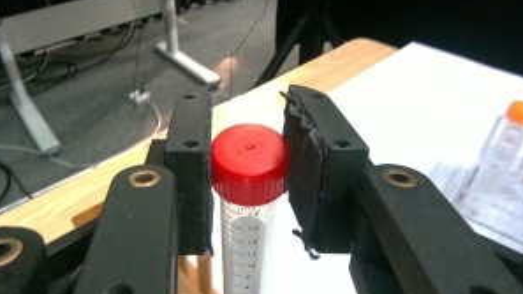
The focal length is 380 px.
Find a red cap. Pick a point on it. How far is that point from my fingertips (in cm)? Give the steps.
Where the fingertips would meet: at (245, 131), depth ≈ 11.4 cm
Red cap: at (249, 162), depth ≈ 9.3 cm
Forward = object depth - fingertip depth = 9.3 - 11.4 = -2.1 cm
Right of the fingertips ≈ -0.1 cm
Down from the fingertips ≈ 0.6 cm
Total distance = √(forward² + right² + down²) = √((-2.1)² + (-0.1)² + 0.6²) = 2.2 cm
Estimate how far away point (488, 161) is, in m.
0.316
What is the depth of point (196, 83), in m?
1.757
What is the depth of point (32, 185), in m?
1.269
